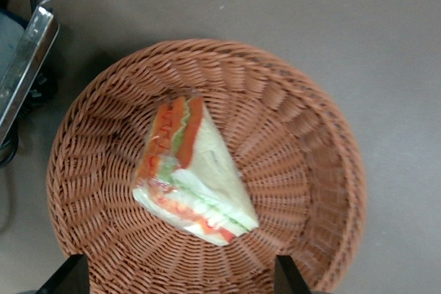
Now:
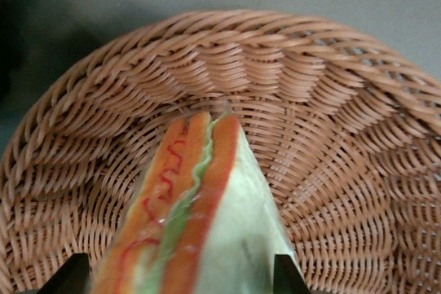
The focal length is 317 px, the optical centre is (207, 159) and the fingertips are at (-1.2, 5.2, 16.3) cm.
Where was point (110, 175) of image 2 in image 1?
[121, 144]
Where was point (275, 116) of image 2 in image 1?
[224, 101]
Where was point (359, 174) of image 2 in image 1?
[280, 136]
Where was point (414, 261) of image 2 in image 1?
[321, 193]
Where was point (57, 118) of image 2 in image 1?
[90, 105]
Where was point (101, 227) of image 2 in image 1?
[117, 180]
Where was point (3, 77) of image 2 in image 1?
[54, 83]
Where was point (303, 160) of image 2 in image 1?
[243, 128]
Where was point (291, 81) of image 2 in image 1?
[230, 78]
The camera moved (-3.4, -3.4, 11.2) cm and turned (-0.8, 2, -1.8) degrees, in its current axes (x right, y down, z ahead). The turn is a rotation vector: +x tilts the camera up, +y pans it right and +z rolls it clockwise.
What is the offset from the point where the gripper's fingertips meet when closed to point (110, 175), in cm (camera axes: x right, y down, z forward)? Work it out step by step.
Match in image 1: (121, 144)
Lens distortion: small
Without the rotation = (121, 144) rotated by (0.8, -2, 1.8) degrees = (110, 136)
Parallax in y = 136 − 175 = -39 px
Pixels from centre = 136 − 159 = -23 px
Depth = (focal length × move down − pixels from centre × move ahead) / parallax = (317 × (-3.4) − (-23) × 11.2) / (-39) = (-1077.8 − (-257.6)) / (-39) = -820.2 / (-39) = 21.0 cm
Right of the camera = (x − centre x) × depth / focal length = (110 − 207) × 21.0 / 317 = -6.4 cm
Down from the camera = (y − centre y) × depth / focal length = (175 − 159) × 21.0 / 317 = 1.1 cm
Offset = (right, down, depth) − fingertips = (-6.4, 1.1, 21.0) − (-1.2, 5.2, 16.3) = (-5.2, -4.1, 4.7) cm
Between the fingers? no
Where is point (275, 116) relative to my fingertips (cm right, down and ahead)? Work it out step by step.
Match in image 1: (224, 101)
Lens distortion: small
Without the rotation = (224, 101) rotated by (0.8, -2, 1.8) degrees = (215, 97)
Parallax in x = 215 − 275 = -60 px
Pixels from centre = 215 − 207 = 8 px
Depth = (focal length × move right − pixels from centre × move ahead) / parallax = (317 × (-3.4) − 8 × 11.2) / (-60) = (-1077.8 − 89.6) / (-60) = -1167.4 / (-60) = 19.5 cm
Right of the camera = (x − centre x) × depth / focal length = (275 − 207) × 19.5 / 317 = 4.2 cm
Down from the camera = (y − centre y) × depth / focal length = (116 − 159) × 19.5 / 317 = -2.6 cm
Offset = (right, down, depth) − fingertips = (4.2, -2.6, 19.5) − (-1.2, 5.2, 16.3) = (5.4, -7.8, 3.2) cm
Between the fingers? no
